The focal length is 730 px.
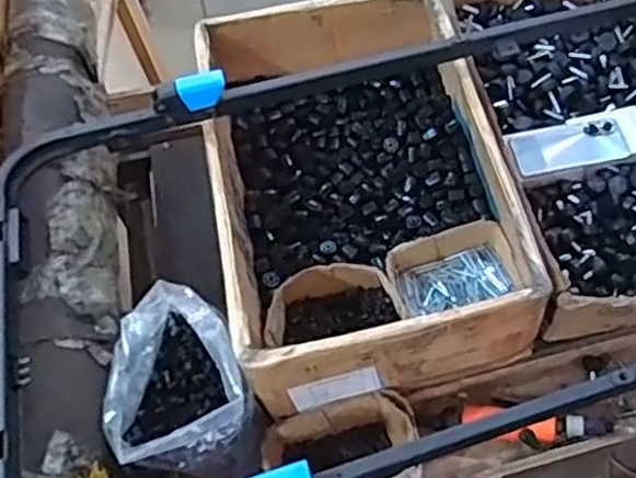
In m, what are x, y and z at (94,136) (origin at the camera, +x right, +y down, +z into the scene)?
(-0.251, -0.121, 0.922)

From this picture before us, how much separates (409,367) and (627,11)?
0.70 meters

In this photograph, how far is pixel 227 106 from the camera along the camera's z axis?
3.685 feet

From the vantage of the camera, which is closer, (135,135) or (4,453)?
(4,453)

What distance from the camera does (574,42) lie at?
111.0 centimetres

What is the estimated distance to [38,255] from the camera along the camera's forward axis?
0.87 metres

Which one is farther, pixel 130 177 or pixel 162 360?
pixel 130 177

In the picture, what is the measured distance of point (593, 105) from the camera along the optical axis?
1062 mm

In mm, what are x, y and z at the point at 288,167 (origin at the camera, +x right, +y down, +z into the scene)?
(-36, -105, 1093)

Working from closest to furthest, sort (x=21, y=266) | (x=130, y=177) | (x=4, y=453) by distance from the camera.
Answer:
(x=4, y=453), (x=21, y=266), (x=130, y=177)

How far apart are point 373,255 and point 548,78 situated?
1.285 ft

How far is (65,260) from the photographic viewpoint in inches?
34.44

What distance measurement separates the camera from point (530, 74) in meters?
1.08

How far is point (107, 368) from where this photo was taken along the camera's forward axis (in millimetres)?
833

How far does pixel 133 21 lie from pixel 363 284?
91.8 cm

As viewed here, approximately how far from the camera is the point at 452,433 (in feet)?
2.19

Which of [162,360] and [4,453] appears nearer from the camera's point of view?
[4,453]

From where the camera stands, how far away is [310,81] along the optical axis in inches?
44.59

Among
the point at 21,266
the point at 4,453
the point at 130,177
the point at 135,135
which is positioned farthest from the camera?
the point at 130,177

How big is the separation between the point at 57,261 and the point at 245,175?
30.6 centimetres

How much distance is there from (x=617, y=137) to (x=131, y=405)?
28.14 inches

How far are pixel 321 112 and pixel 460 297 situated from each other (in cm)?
37.8

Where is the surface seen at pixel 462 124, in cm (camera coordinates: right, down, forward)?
(21.0, -16.5, 103.3)
